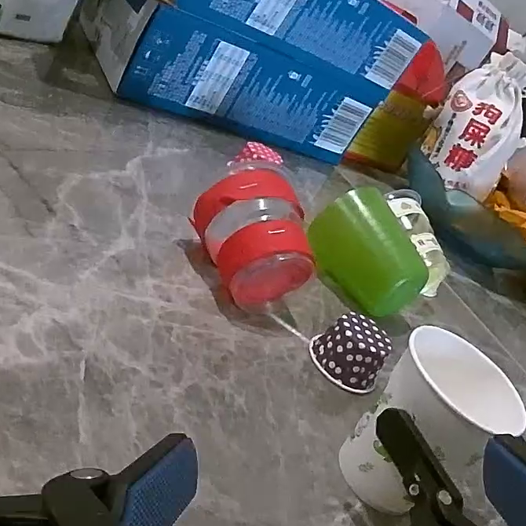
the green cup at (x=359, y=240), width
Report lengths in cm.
6.6 cm
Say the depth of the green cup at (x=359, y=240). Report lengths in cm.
43.0 cm
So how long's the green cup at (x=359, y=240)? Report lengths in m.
0.095 m
